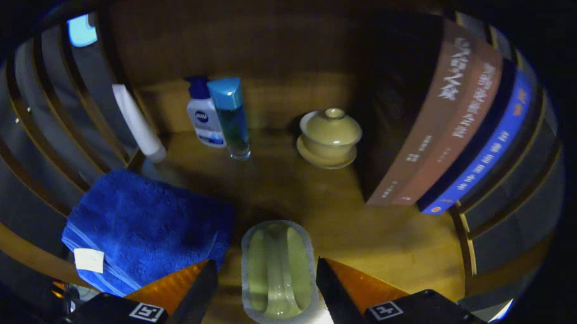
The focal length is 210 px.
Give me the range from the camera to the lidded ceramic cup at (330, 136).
around 24.3 centimeters

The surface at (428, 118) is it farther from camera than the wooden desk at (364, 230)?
no

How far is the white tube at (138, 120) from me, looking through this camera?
around 22.5 centimeters

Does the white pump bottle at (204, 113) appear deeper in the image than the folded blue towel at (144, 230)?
yes

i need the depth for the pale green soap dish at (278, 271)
around 13.8 centimeters

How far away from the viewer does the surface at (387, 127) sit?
around 20.2 centimeters

